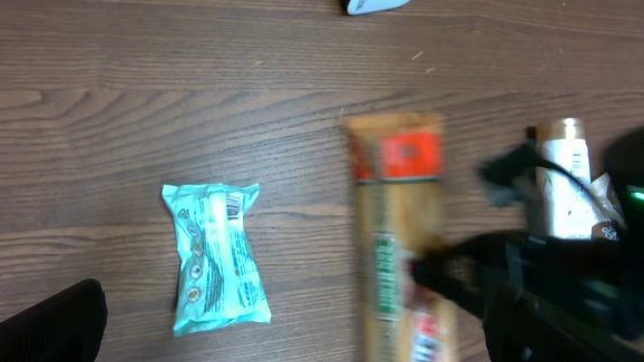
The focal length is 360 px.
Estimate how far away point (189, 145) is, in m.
0.35
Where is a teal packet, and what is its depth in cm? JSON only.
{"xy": [222, 293], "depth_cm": 30.5}
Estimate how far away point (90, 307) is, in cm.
8.3
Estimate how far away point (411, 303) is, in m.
0.32
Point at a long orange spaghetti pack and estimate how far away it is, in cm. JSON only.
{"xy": [394, 139], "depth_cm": 35.9}
